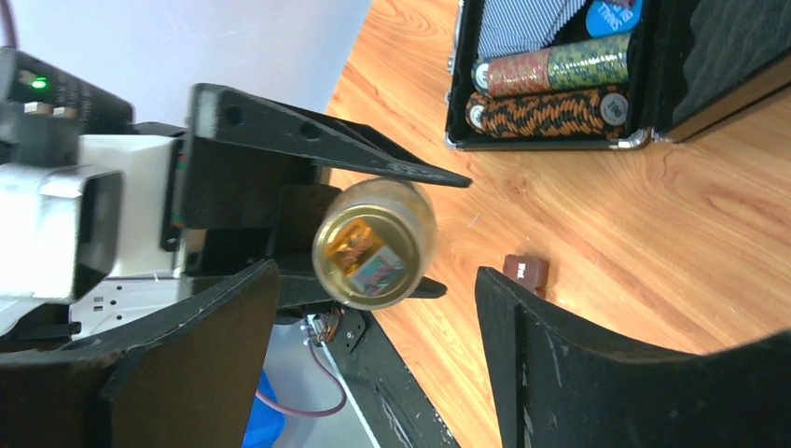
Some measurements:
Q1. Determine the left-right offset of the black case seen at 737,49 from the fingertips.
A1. Right: 19.7 cm

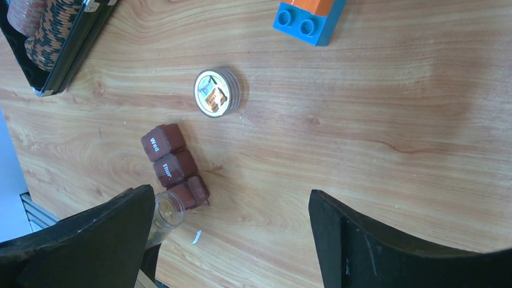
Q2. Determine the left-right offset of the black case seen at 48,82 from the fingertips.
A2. Left: 23.3 cm

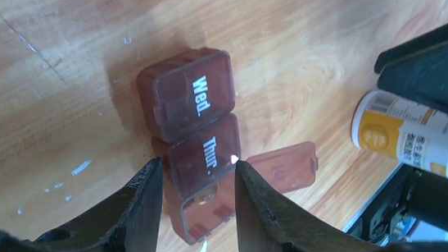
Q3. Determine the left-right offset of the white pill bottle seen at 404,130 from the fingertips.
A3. Right: 15.1 cm

